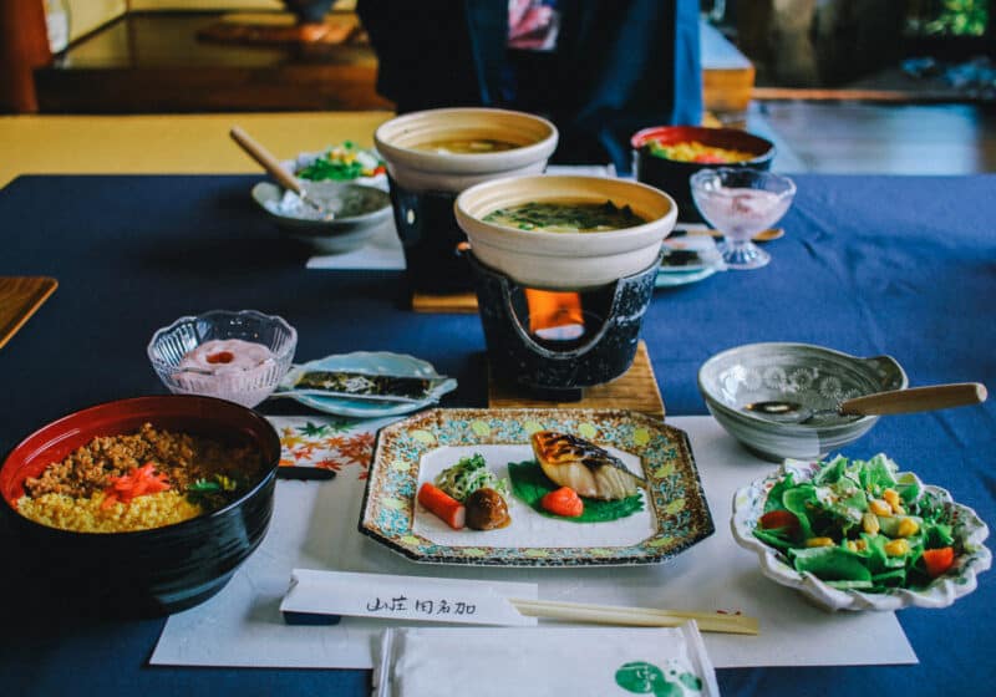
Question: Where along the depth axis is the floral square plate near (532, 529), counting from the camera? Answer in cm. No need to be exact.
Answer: 82

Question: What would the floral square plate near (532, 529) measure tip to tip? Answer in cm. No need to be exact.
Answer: 20

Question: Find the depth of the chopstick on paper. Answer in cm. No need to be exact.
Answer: 76

